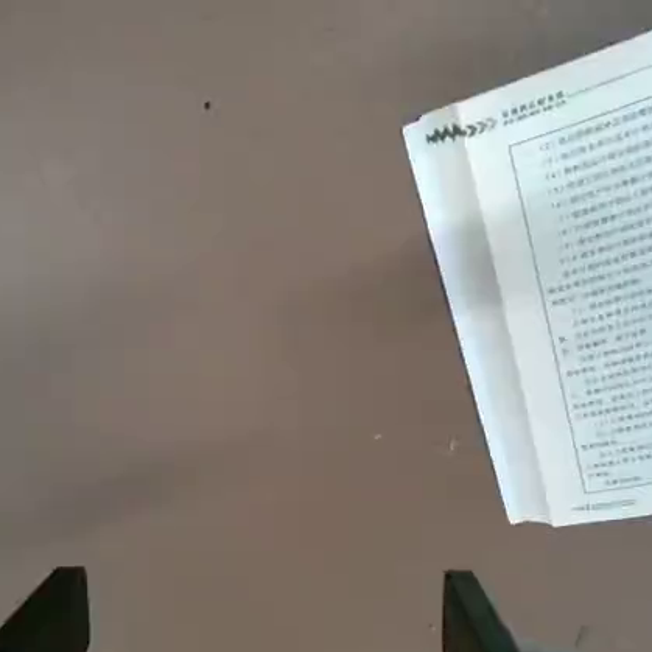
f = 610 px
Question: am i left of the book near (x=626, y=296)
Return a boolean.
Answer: True

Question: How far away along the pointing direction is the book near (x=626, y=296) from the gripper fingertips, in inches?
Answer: Roughly 5.6in

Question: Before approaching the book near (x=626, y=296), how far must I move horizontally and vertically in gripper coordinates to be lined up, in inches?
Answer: Right 6.3in, then up 2.9in

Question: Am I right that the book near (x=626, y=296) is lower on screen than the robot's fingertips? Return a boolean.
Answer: False

